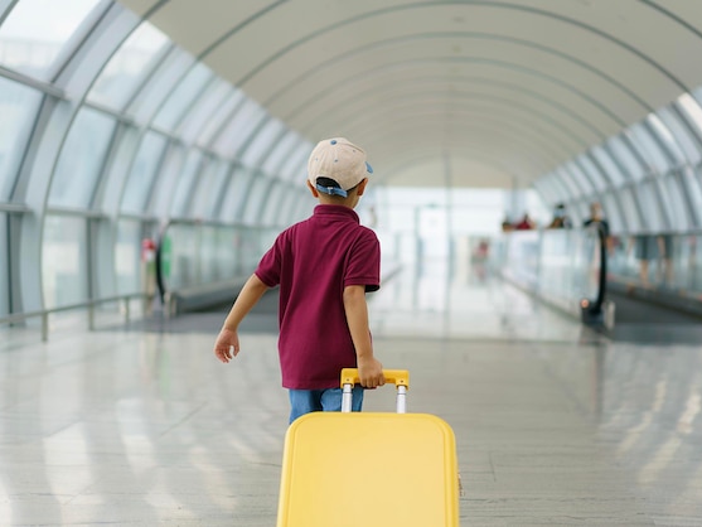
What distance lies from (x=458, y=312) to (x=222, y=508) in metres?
13.7

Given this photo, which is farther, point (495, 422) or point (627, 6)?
point (627, 6)

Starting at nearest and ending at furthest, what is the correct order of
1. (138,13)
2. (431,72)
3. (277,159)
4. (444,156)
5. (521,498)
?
1. (521,498)
2. (138,13)
3. (431,72)
4. (277,159)
5. (444,156)

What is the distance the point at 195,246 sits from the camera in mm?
18681

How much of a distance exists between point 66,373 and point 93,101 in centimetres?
830

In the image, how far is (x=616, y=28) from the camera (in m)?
16.7

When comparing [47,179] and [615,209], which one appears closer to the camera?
[47,179]

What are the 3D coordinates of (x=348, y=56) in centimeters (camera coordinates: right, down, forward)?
(-6, -456, 2069)

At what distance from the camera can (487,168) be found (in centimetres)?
5453

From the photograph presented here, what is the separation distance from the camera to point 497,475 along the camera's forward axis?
5448mm

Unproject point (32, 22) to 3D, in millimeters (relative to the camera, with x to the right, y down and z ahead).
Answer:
(-4429, -3352, 13038)

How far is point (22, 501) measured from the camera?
4.78 metres

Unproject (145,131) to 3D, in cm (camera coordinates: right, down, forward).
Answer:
(-385, -247, 1763)

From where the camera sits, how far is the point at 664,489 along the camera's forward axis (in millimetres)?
5236

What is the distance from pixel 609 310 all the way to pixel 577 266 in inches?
82.3

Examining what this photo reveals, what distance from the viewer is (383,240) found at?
44825mm

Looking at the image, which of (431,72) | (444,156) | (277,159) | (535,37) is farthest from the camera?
(444,156)

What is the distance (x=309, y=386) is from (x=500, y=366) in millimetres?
7150

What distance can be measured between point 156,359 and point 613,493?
6.33m

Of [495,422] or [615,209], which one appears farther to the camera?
[615,209]

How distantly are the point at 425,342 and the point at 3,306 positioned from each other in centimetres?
642

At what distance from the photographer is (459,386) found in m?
8.86

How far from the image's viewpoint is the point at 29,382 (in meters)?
8.63
